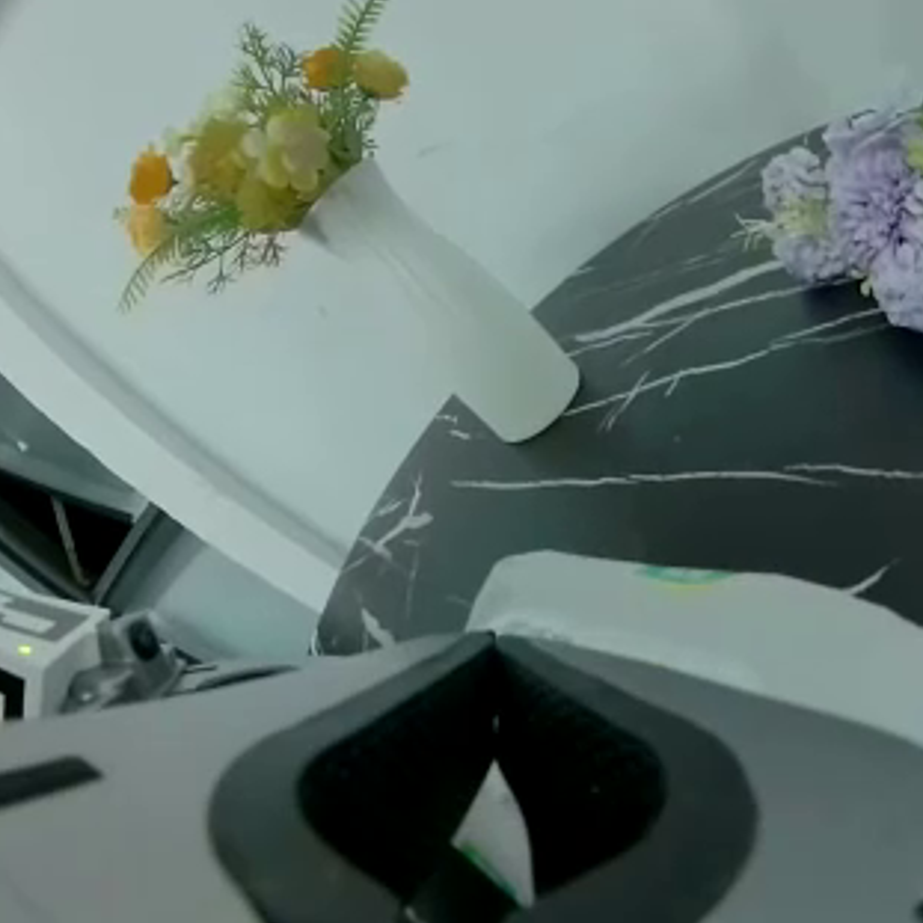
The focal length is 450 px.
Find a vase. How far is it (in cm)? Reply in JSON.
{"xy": [491, 354], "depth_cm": 32.9}
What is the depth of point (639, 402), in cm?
29.8
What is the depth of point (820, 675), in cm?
9.4
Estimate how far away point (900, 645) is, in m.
0.09
